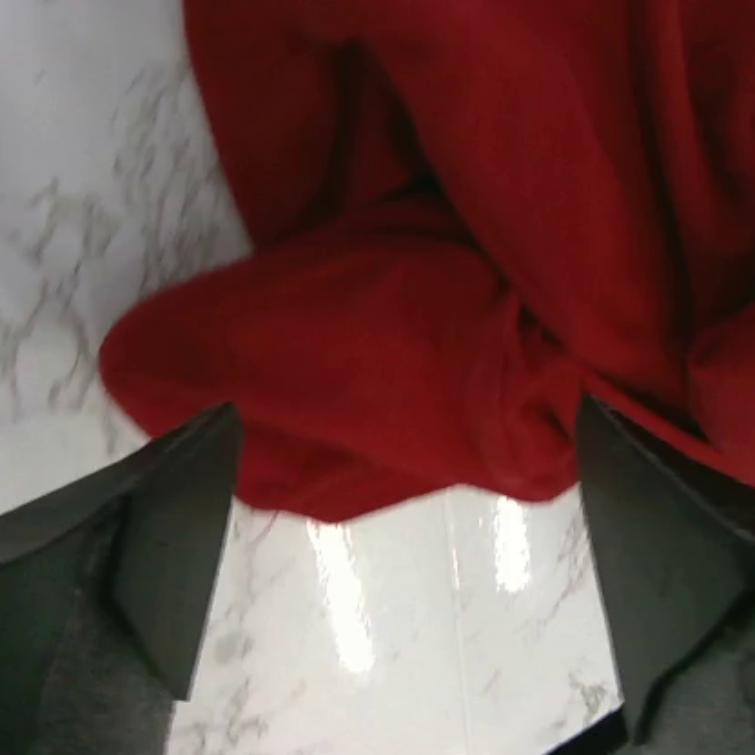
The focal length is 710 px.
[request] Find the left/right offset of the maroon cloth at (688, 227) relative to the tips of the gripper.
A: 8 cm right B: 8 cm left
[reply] A
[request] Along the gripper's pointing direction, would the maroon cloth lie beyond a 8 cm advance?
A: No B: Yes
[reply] A
